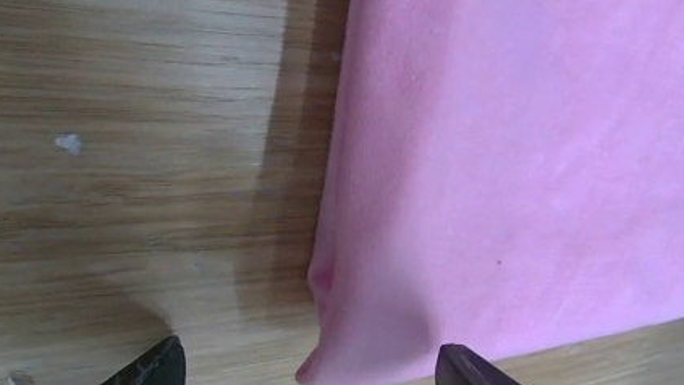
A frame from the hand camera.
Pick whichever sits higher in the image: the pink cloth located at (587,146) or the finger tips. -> The pink cloth located at (587,146) is higher in the image.
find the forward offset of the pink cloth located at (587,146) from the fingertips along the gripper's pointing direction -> 0.052 meters forward.
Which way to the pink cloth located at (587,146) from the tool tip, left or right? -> The pink cloth located at (587,146)? right.
